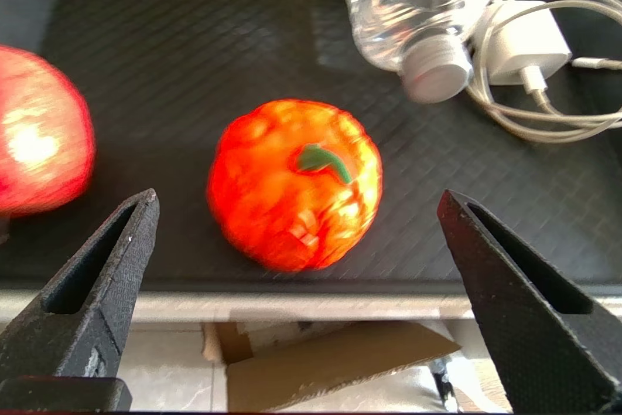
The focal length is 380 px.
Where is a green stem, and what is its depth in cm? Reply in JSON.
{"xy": [318, 159], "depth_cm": 15.4}
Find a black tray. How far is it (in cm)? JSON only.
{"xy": [175, 65], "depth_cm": 24.5}
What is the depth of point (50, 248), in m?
0.193
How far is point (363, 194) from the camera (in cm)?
15.8
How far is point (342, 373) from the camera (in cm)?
63.9
